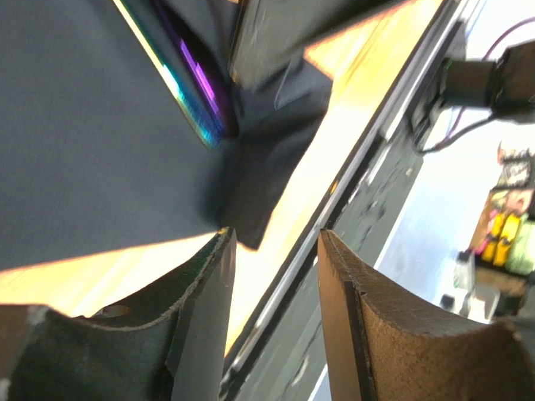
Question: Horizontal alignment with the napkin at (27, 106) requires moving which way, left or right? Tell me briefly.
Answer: Left, judging by the image.

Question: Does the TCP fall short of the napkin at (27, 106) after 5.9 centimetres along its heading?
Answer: No

